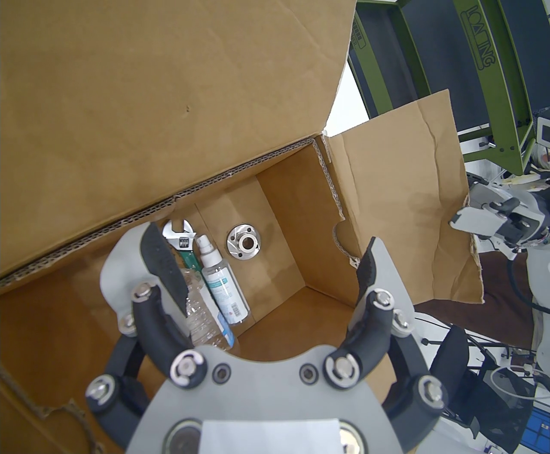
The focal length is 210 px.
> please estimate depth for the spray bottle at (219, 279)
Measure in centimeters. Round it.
28 cm
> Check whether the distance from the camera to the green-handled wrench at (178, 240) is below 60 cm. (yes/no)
Yes
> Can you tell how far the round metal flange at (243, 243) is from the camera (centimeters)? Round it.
32 cm
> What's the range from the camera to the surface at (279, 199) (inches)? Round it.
12 in
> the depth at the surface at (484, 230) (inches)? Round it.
8 in
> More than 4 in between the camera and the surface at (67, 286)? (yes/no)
Yes
